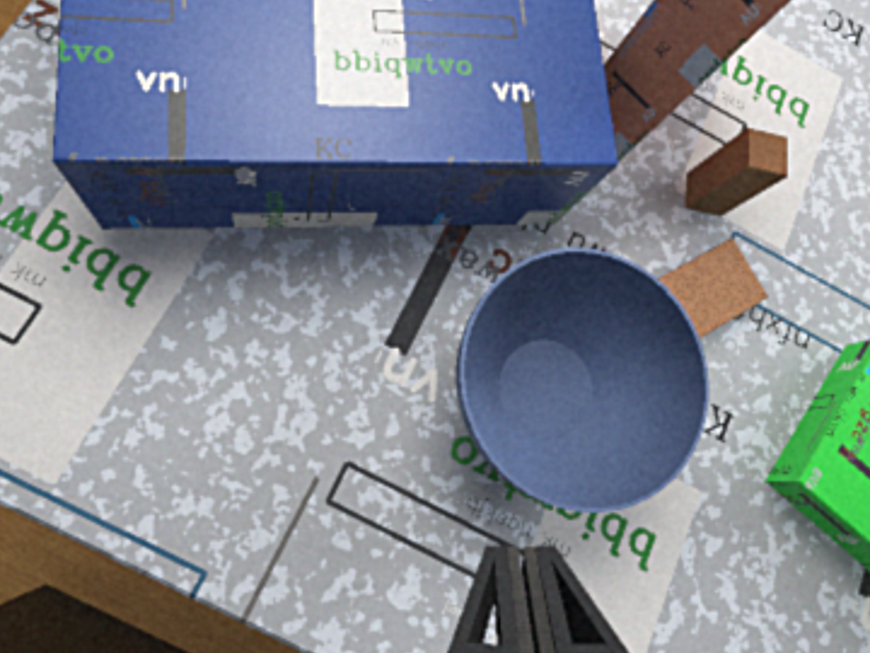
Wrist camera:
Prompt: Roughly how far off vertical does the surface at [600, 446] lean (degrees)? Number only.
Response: 43

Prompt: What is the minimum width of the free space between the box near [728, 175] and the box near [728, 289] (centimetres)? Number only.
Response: 1.6

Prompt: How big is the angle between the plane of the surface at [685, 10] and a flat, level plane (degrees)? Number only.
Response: 90

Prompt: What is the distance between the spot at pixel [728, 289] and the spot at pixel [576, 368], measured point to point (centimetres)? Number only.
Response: 9.4

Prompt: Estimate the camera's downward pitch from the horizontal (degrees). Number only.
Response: 75

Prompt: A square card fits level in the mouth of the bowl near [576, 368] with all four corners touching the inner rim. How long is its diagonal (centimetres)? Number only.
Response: 10.8

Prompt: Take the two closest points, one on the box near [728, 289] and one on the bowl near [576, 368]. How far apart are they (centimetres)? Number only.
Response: 2.9

